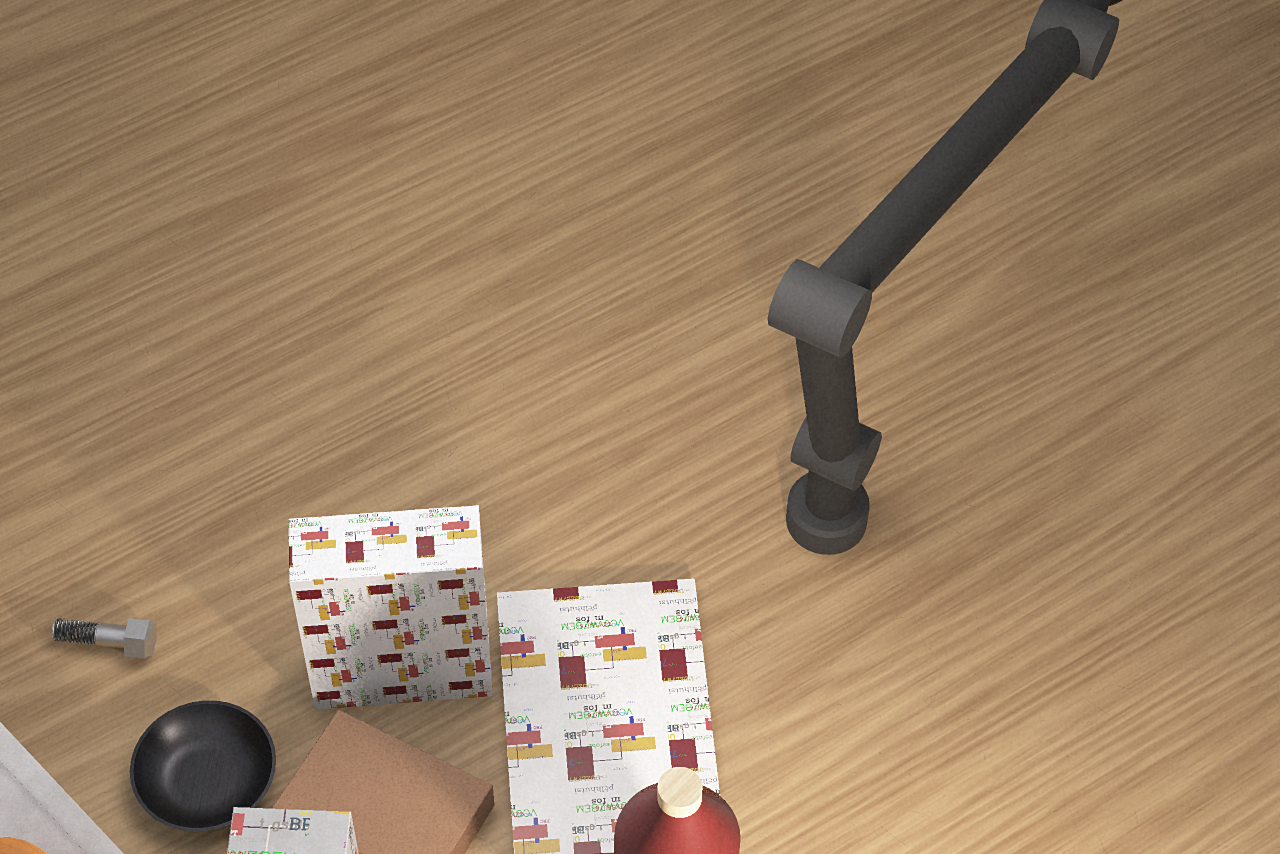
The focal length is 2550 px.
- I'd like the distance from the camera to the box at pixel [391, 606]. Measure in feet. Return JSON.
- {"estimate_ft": 6.4}
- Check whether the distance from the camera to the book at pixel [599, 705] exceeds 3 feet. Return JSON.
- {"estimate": true}
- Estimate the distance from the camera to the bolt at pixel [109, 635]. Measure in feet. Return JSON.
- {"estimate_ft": 6.9}
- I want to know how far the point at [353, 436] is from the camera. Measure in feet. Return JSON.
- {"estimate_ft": 7.4}
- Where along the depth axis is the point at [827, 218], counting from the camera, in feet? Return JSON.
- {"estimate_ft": 7.8}
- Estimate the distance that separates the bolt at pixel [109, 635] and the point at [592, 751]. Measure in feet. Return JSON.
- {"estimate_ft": 1.3}
